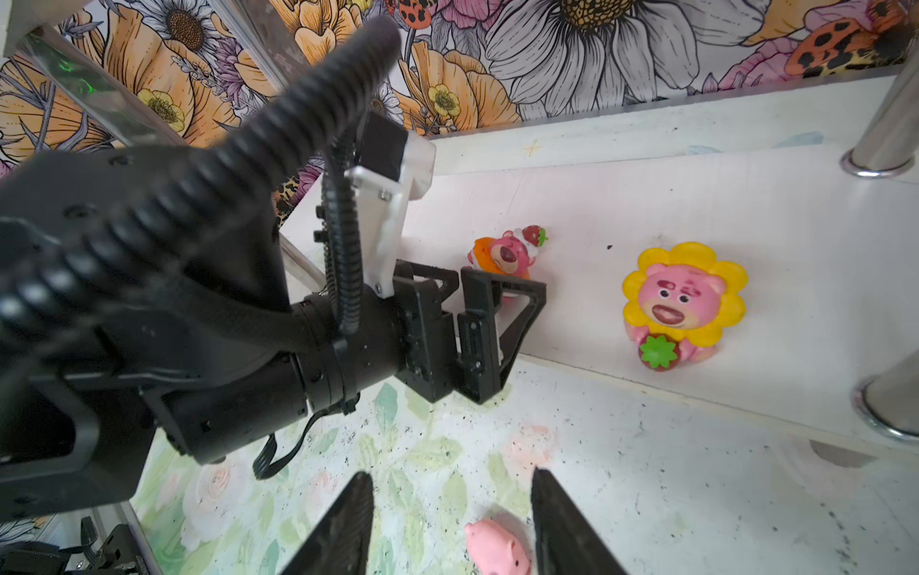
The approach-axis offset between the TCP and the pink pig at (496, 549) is 6.7 cm.
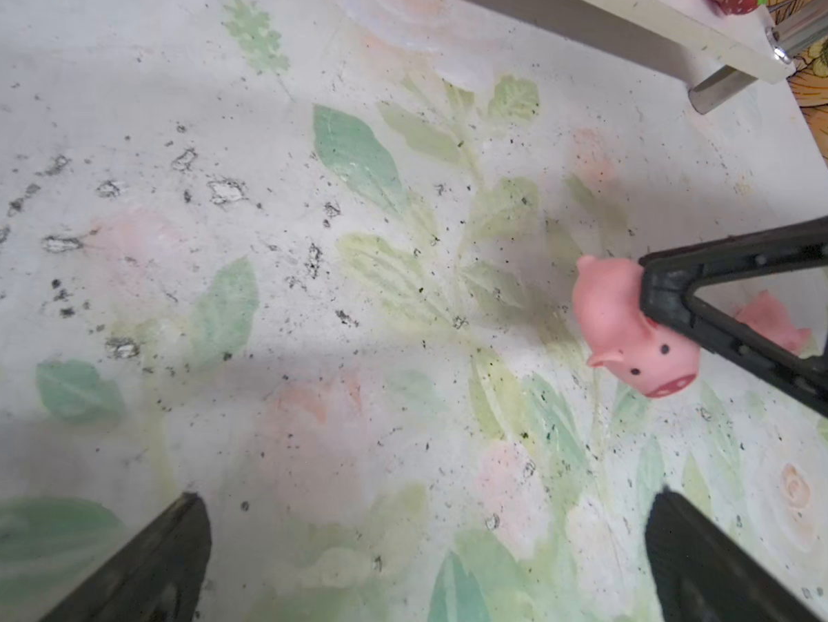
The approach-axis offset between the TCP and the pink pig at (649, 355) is 6.5 cm.
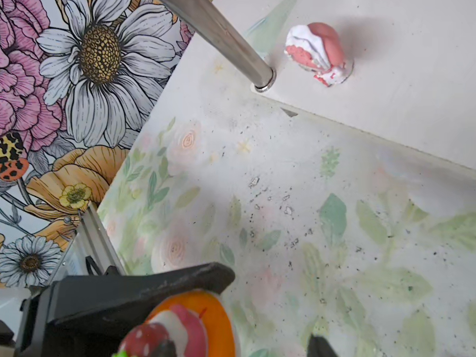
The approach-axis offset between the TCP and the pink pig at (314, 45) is 21.9 cm.
